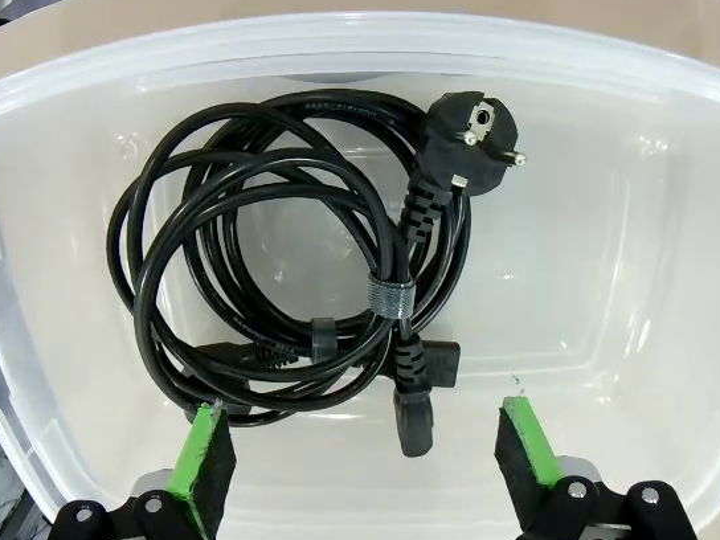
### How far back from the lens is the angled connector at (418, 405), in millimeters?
214 millimeters

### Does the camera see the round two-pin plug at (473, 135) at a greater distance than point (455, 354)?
no

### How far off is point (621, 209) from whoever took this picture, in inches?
8.7 inches

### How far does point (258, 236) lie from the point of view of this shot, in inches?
9.0 inches

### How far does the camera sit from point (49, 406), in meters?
0.179 meters

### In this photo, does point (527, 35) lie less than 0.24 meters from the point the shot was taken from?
yes

